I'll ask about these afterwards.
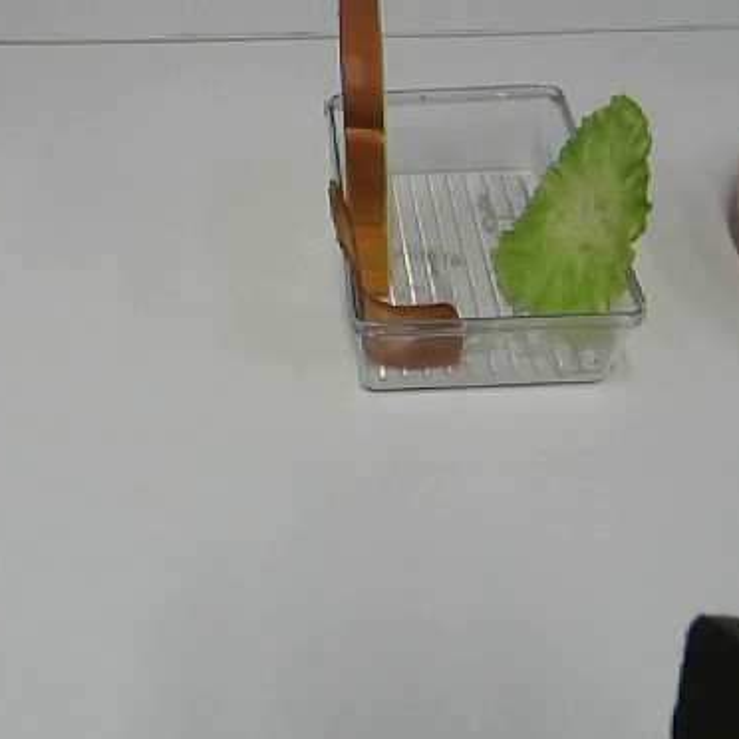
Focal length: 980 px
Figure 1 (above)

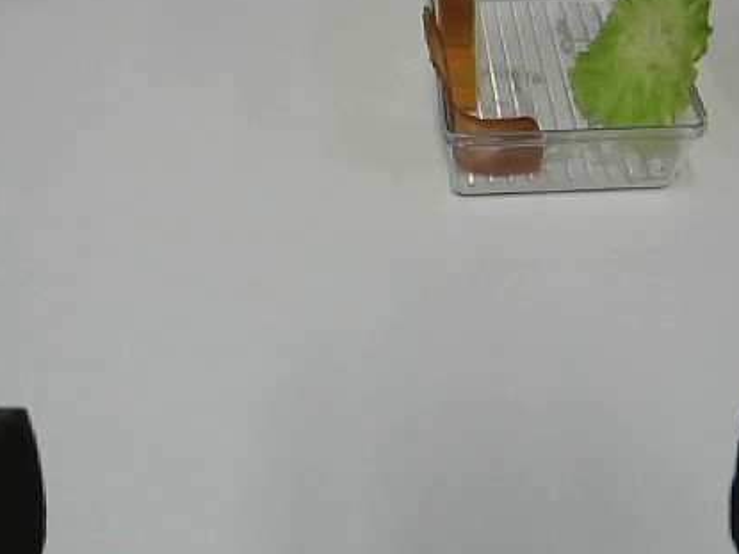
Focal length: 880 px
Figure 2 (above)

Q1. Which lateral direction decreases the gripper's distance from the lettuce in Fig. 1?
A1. Right.

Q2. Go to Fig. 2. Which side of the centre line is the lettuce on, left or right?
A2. Right.

